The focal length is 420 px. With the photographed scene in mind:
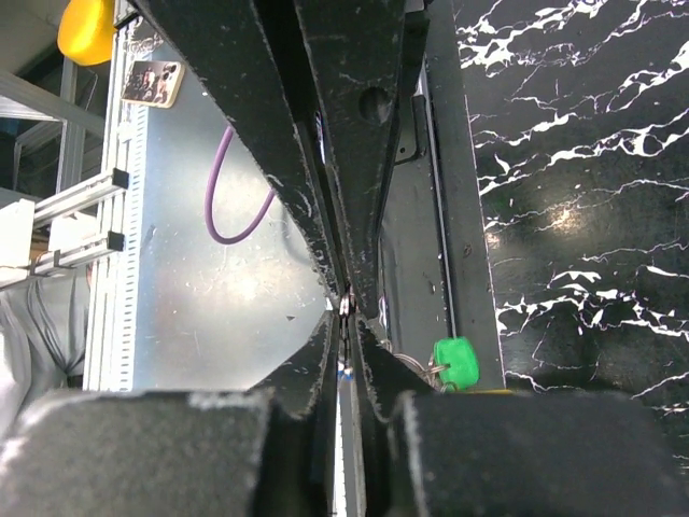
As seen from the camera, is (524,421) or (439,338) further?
(439,338)

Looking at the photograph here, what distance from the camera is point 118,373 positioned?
609 mm

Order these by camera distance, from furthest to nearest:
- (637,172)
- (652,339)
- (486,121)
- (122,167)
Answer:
(122,167) > (486,121) > (637,172) > (652,339)

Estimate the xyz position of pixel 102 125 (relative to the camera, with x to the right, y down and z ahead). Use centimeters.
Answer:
(-129.6, -72.4, 219.9)

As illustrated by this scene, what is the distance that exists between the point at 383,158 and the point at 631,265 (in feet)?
0.990

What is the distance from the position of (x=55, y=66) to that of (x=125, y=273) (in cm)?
251.0

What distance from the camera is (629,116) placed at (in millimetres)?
343

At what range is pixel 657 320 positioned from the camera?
311 millimetres

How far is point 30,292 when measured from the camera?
890 mm

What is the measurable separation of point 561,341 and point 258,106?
326 mm

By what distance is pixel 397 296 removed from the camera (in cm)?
41.6

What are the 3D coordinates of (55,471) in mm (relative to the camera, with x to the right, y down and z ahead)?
(-21, 15, 30)

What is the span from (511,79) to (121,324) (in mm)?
608

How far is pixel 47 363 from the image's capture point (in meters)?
0.880

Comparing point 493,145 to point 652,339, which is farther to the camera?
point 493,145

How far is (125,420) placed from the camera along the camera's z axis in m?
0.033

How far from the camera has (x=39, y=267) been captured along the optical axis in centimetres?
73.2

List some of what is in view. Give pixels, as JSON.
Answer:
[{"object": "green tag", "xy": [452, 361]}]
